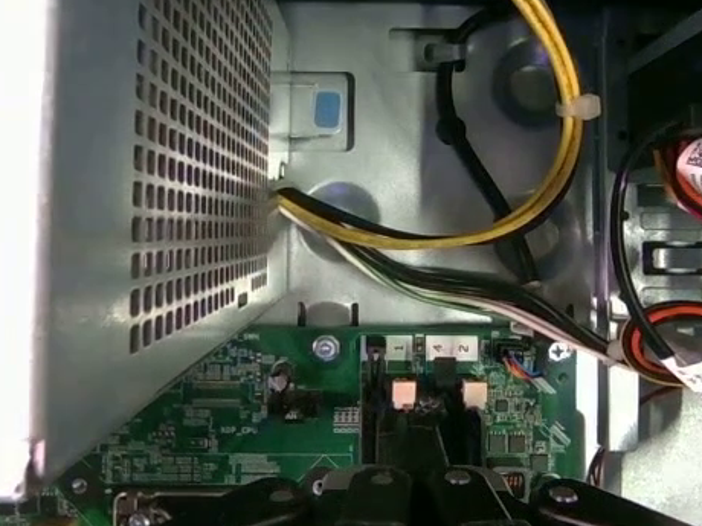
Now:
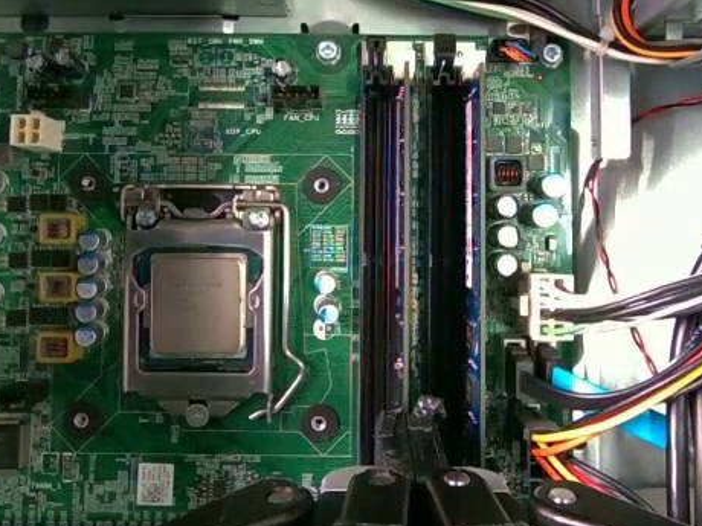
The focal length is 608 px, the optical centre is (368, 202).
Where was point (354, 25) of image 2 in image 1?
[353, 305]
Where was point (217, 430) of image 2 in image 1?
out of view
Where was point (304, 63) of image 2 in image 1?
[301, 358]
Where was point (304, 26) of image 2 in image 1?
[301, 310]
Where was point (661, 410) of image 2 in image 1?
out of view
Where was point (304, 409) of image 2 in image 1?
out of view
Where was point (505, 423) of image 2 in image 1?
out of view
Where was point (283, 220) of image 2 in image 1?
hidden
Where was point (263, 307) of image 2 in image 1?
out of view
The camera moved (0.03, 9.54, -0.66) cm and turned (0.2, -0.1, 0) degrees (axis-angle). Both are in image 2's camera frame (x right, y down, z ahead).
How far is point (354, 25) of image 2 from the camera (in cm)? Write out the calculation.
Match in image 1: (353, 305)
Lens distortion: small
With the camera's turn undone = (353, 305) rotated by (-0.2, 0.1, 0) degrees = (354, 307)
Shift in y = 307 - 25 = 282 px
Pixels from centre = 307 - 202 = 105 px
Depth = (focal length * move down - pixels from centre * move ahead) / shift = (608 * 9.54 - 105 * (-0.66)) / 282 = (5800.32 - (-69.3)) / 282 = 5869.62 / 282 = 20.8 cm
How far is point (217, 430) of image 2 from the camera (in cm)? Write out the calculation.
Match in image 1: out of view, so can't triangulate
Estimated depth ~ 19.1 cm
